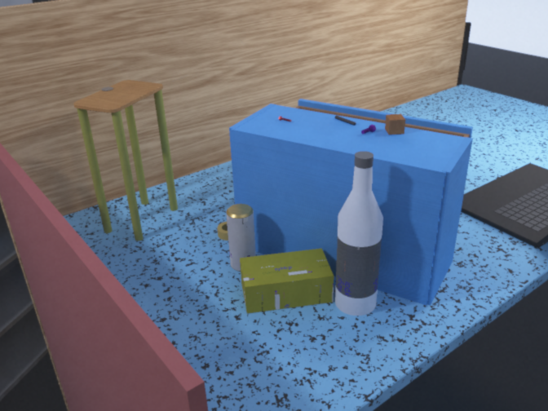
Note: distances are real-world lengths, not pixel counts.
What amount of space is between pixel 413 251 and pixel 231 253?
358 mm

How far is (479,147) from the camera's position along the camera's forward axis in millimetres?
1599

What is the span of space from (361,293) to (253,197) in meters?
0.299

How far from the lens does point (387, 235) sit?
96.4 centimetres

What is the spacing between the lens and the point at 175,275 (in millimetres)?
1095

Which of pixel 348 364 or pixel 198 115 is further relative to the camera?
pixel 198 115

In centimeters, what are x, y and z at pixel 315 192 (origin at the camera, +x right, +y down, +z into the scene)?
(7.8, -2.5, 100.4)

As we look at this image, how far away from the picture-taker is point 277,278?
0.972m

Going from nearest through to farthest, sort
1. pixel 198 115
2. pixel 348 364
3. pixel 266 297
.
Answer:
pixel 348 364 → pixel 266 297 → pixel 198 115

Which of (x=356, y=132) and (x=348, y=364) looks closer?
(x=348, y=364)

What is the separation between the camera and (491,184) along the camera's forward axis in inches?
53.78

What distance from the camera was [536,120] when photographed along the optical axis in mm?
1775

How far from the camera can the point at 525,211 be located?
1246mm

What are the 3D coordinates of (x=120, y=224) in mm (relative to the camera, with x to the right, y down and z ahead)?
(-361, 45, 1273)

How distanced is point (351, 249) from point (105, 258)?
55.0 centimetres

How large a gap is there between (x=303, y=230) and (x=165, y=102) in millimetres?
577

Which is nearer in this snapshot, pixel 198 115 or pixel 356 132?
pixel 356 132

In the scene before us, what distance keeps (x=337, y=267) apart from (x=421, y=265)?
0.150m

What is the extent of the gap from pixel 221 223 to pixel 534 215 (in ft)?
2.363

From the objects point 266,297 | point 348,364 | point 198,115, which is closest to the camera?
point 348,364

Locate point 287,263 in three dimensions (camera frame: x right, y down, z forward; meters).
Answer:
(0.025, 0.110, 1.010)

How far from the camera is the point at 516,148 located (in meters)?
1.587

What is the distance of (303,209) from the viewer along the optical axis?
1.038m
